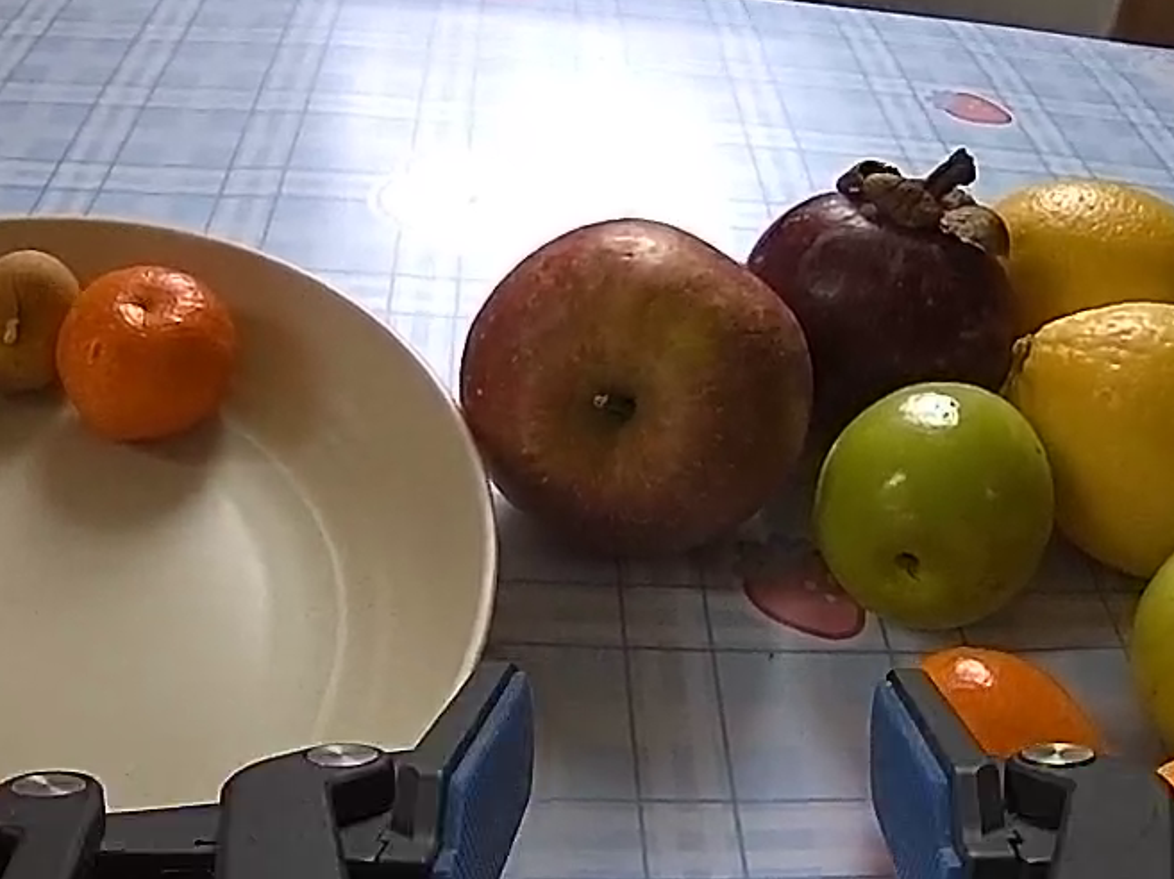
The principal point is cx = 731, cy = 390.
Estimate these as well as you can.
[request] Suppose the camera sits at the origin with axes x right, y down, z forward. Where, in inches, is the red apple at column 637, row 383?
[reply] (-0.4, 0.0, 9.2)
